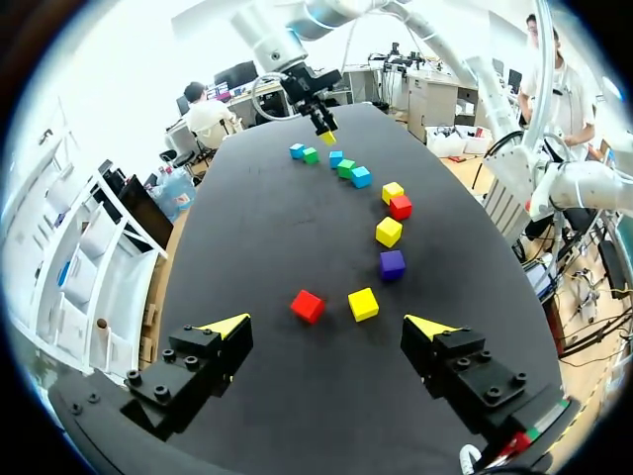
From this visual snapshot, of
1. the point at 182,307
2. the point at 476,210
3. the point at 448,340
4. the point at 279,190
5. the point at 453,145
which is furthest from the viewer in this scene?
the point at 453,145

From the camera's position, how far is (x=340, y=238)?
1.143 feet

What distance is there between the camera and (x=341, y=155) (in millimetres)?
459

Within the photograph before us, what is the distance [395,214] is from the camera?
348 millimetres

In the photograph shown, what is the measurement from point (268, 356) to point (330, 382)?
0.296 ft

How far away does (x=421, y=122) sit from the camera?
5.699ft

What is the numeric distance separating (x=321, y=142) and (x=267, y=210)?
0.981 ft

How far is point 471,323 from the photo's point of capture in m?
0.224

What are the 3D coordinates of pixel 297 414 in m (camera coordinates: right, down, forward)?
(-0.036, 0.213, 0.191)

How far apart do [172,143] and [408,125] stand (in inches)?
124.57

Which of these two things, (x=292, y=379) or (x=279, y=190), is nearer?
(x=292, y=379)

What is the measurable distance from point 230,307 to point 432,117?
2263 mm

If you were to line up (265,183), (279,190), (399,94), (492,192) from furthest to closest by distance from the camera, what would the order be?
(399,94) → (492,192) → (265,183) → (279,190)

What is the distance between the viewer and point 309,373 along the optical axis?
0.740ft

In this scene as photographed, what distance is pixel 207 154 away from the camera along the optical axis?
2217 mm

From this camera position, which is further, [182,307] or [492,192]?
[492,192]

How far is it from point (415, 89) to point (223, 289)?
2345 mm

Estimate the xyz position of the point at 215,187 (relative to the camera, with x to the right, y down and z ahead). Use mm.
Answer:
(-323, -159, 530)

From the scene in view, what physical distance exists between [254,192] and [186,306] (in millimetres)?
301

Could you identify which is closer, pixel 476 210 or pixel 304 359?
pixel 304 359

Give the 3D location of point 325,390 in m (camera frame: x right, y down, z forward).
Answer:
(0.000, 0.182, 0.209)

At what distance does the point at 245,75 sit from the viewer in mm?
2007

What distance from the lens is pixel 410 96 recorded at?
5.699 ft
